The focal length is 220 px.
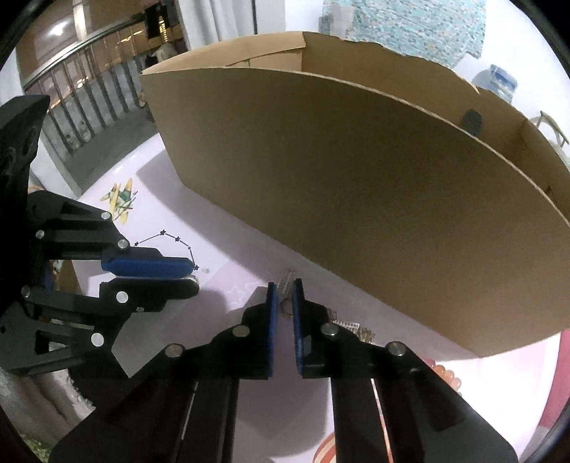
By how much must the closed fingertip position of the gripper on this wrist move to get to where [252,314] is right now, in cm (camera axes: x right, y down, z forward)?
(-1.4, -0.2, -3.8)

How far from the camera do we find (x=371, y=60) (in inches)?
6.86

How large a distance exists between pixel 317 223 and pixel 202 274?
0.086 meters

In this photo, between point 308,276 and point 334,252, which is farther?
point 308,276

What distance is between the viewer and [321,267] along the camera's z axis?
0.138m

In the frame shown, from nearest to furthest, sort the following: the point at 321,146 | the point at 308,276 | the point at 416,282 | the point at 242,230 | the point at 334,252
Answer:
the point at 321,146
the point at 416,282
the point at 334,252
the point at 308,276
the point at 242,230

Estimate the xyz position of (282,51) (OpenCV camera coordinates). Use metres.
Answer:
(0.000, -0.210, 0.186)

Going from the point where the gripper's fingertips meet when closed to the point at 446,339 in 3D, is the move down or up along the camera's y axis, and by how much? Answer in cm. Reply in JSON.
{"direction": "down", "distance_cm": 3.2}

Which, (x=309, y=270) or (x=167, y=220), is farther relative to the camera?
(x=167, y=220)

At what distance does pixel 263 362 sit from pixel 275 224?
0.082 m

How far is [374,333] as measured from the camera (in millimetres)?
113

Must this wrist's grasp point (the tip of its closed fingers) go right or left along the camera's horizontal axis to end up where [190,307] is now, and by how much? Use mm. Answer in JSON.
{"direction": "left", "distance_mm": 60}

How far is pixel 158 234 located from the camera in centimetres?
15.9

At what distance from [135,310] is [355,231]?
0.381 ft

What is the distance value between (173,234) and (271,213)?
0.088 metres

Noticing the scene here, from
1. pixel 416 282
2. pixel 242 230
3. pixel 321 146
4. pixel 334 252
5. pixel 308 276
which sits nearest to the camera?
pixel 321 146

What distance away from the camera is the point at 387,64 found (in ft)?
0.550

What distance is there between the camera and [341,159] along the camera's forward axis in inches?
2.54

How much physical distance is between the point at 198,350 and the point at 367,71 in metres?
0.293

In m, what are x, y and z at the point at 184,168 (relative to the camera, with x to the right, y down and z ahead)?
(-0.078, -0.053, 0.156)

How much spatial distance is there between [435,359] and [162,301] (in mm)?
172

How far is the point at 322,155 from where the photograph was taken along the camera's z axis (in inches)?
2.69

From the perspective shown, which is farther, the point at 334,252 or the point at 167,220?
the point at 167,220

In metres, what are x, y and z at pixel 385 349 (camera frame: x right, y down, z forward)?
(0.037, 0.041, 0.065)

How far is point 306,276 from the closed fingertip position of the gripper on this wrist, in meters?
0.019

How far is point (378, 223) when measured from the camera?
7.6 cm

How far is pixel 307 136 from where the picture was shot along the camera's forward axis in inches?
2.59
